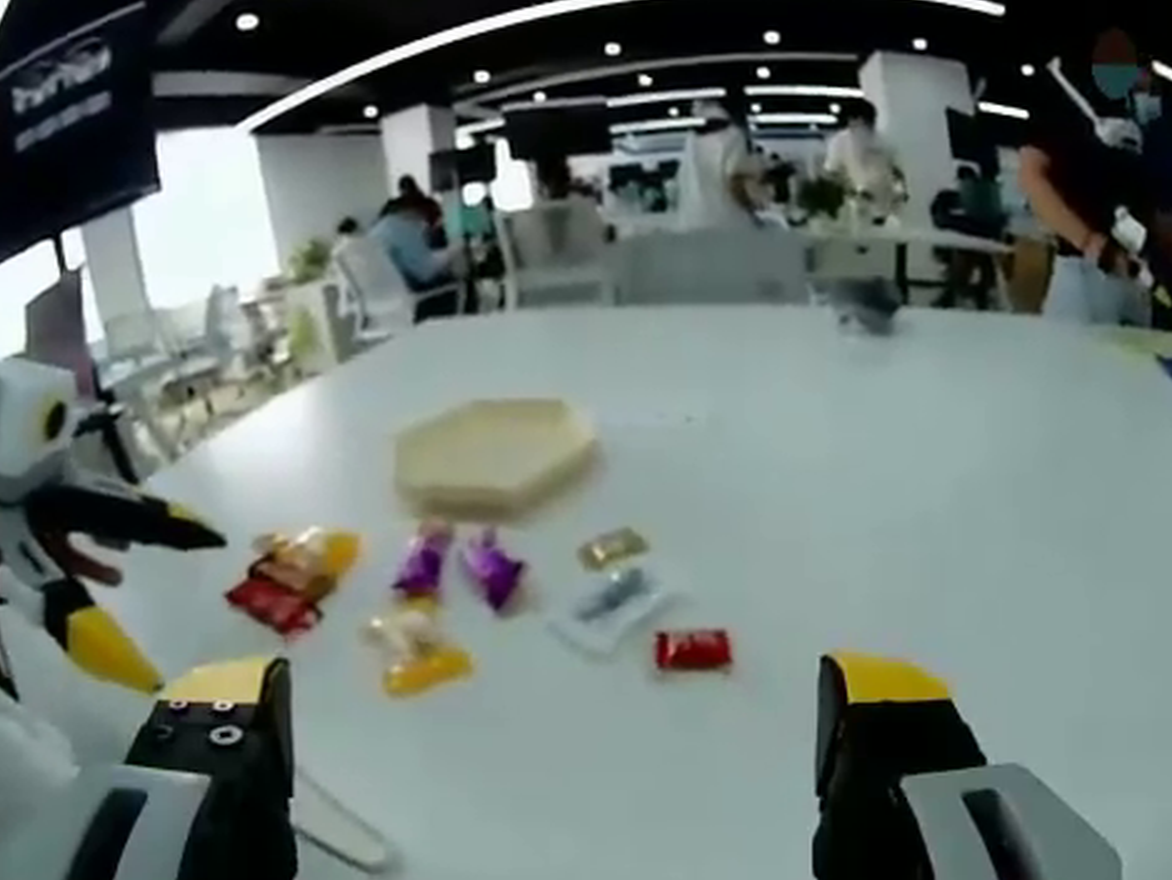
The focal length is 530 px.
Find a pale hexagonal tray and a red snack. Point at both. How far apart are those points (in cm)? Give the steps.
Pale hexagonal tray: at (488, 458), depth ~ 53.3 cm
Red snack: at (678, 648), depth ~ 26.6 cm
Offset in the image plane ~ 16.0 cm
Depth offset = 53.3 - 26.6 = 26.7 cm
Distance = sqrt(offset in the image plane**2 + depth offset**2) = sqrt(16.0**2 + 26.7**2) = 31.1 cm
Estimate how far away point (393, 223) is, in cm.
242.3
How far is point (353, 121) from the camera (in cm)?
562.7
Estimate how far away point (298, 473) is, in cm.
56.9
